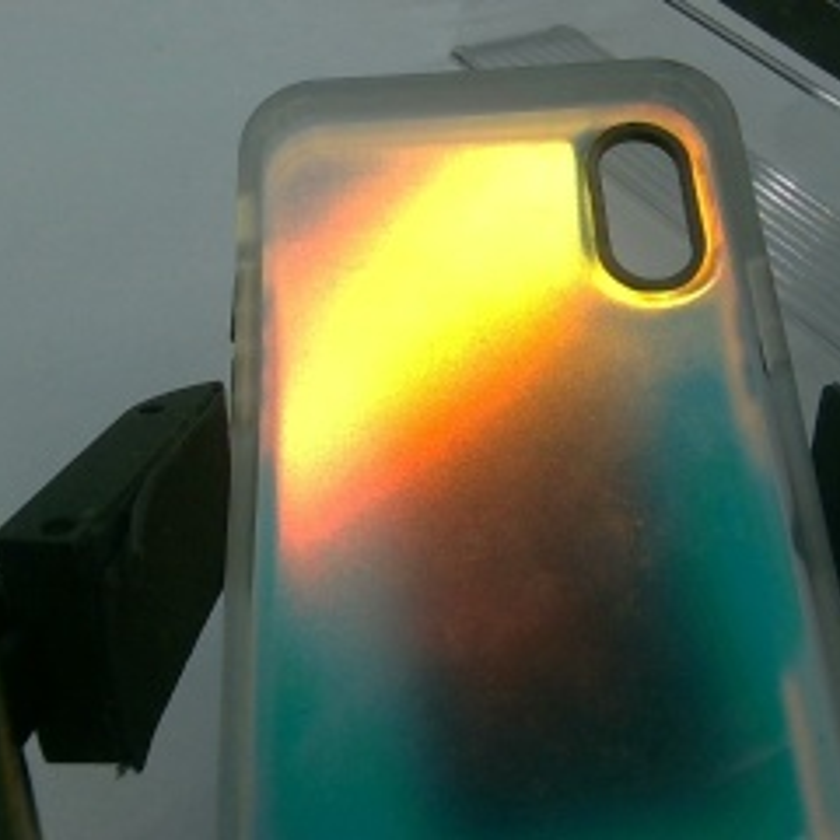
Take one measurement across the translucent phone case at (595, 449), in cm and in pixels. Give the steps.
Physical size: about 6.5 cm
Edges: (232, 449), (806, 449)
Size in the image = 806 - 232 = 574 px
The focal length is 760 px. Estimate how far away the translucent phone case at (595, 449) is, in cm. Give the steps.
Depth = focal length * physical size / size in the image = 760 * 6.5 / 574 = 8.6 cm
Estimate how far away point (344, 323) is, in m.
0.091
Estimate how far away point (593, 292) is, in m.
0.092
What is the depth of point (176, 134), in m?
0.274
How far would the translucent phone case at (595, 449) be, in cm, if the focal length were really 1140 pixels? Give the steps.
Depth = focal length * physical size / size in the image = 1140 * 6.5 / 574 = 12.9 cm
